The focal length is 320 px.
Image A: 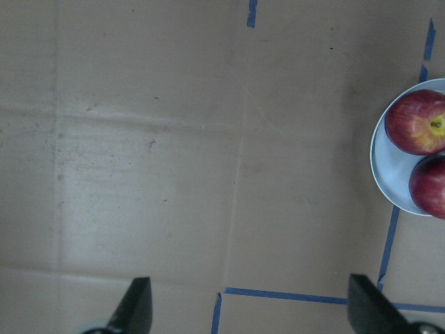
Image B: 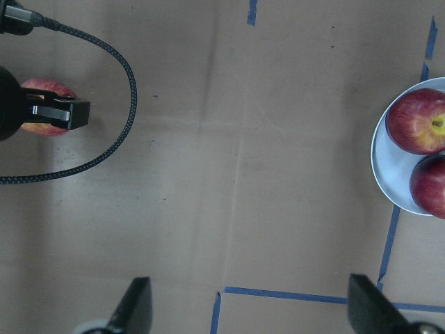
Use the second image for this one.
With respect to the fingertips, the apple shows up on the right side of the frame.
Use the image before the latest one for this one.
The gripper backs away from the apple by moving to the left.
